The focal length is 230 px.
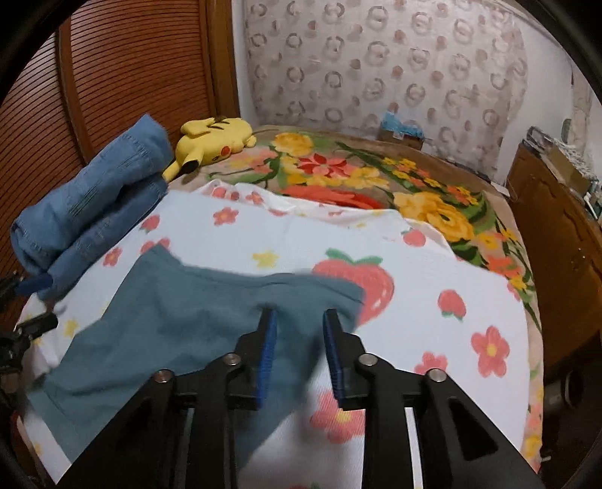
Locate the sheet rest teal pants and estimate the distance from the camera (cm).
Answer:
[169,312], 15.9 cm

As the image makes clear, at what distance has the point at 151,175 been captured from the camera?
285mm

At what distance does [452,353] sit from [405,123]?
173.3cm

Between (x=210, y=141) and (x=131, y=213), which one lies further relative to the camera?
(x=210, y=141)

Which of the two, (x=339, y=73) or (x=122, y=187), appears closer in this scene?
(x=122, y=187)

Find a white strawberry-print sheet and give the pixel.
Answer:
[432,271]

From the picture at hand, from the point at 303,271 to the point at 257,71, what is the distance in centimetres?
199.9

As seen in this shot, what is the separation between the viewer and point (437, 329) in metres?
0.16

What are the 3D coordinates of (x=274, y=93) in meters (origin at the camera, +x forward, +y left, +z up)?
(1.583, 0.202, 1.322)

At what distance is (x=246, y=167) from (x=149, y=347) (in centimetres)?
80.1

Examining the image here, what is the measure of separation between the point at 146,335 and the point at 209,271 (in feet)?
0.26

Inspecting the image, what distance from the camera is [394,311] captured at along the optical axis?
177 mm

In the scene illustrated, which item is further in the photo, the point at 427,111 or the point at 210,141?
the point at 427,111

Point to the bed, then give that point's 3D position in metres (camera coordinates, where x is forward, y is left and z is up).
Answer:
(432, 210), at (0.705, -0.450, 0.157)

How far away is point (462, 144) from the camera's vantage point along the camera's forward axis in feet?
4.13

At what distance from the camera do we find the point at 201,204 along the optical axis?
27.9 centimetres

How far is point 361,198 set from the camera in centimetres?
73.8

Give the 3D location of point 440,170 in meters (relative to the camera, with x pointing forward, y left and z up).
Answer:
(0.889, -0.638, 0.393)

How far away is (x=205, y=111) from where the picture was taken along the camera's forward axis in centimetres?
91.0

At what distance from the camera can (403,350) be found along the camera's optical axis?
0.15 m
